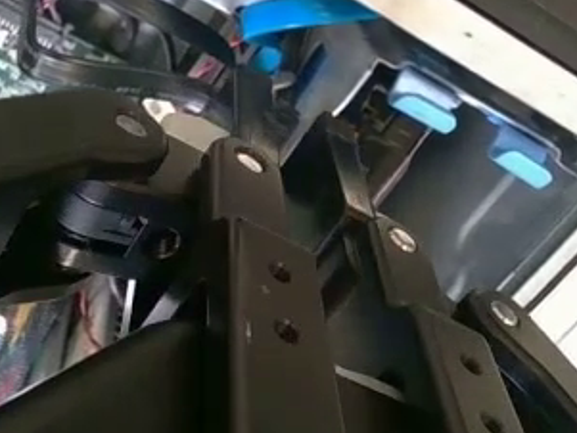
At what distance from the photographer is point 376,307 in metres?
0.12

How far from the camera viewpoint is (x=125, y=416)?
7.5 centimetres

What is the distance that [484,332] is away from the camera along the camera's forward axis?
0.12m

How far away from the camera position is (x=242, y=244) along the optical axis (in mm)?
99

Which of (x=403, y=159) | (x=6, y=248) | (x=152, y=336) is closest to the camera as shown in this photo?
(x=152, y=336)

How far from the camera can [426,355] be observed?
0.322 ft

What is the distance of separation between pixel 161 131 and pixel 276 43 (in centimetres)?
11.1

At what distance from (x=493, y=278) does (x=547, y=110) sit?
6.6 centimetres

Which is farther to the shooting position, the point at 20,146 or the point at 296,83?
the point at 296,83

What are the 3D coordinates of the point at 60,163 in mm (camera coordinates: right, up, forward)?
(-30, 7, 98)

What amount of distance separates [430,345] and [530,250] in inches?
4.82

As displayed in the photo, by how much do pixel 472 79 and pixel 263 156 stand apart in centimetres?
7.8

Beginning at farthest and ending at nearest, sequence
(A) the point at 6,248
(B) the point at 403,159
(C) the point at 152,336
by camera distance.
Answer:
(B) the point at 403,159 → (A) the point at 6,248 → (C) the point at 152,336

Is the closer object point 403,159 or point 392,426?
point 392,426

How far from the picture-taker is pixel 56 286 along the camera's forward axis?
0.12 m

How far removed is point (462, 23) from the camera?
0.16 metres

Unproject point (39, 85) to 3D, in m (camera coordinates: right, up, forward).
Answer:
(-0.105, 0.055, 0.313)

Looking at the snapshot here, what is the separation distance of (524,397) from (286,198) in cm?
6.5

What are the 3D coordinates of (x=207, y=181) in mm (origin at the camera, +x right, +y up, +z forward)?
(-12, 6, 116)

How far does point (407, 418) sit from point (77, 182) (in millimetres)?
53

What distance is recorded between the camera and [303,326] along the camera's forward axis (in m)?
0.09

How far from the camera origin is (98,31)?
307 mm
